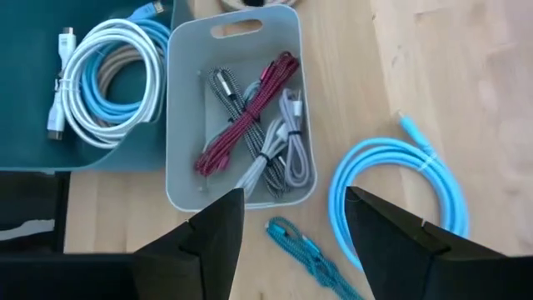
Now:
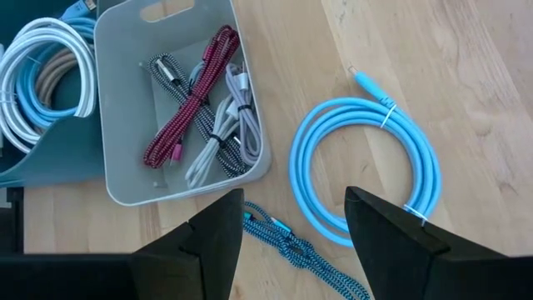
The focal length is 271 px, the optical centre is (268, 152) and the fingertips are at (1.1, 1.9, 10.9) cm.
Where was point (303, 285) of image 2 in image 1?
out of view
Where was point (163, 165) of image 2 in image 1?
[211, 173]
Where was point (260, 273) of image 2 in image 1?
[285, 284]
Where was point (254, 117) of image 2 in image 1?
[303, 143]
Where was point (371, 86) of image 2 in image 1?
[414, 131]
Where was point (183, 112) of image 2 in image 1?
[236, 126]
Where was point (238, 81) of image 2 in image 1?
[292, 107]
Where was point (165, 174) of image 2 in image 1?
[207, 179]
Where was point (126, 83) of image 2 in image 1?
[187, 91]
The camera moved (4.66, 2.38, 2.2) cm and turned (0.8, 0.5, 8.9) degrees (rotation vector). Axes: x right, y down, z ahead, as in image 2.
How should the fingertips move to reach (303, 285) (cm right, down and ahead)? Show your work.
Match in image 1: out of view, so can't triangulate
Estimated depth ≈ 25.4 cm
Right of the camera = (x − centre x) × depth ÷ focal length = (303 − 268) × 25.4 ÷ 271 = 3.3 cm
Down from the camera = (y − centre y) × depth ÷ focal length = (285 − 152) × 25.4 ÷ 271 = 12.5 cm
From the fingertips = (right, down, depth) − fingertips = (3.3, 12.5, 25.4) − (1.1, 1.9, 10.9) = (2.2, 10.6, 14.5) cm
Between the fingers? no
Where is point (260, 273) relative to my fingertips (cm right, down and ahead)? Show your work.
Match in image 1: (285, 284)
Lens distortion: small
Without the rotation = (285, 284) rotated by (-0.8, -0.5, -8.9) degrees = (303, 285)
Disparity in x = 303 − 260 = 43 px
Pixels from centre = 303 − 268 = 35 px
Depth = (focal length × move right − pixels from centre × move ahead) ÷ disparity = (271 × 4.66 − 35 × 2.2) ÷ 43 = (1262.86 − 77) ÷ 43 = 1185.86 ÷ 43 = 27.6 cm
Right of the camera ≈ -0.8 cm
Down from the camera ≈ 12.5 cm
From the fingertips = (right, down, depth) − fingertips = (-0.8, 12.5, 27.6) − (1.1, 1.9, 10.9) = (-1.9, 10.6, 16.7) cm
Between the fingers? no
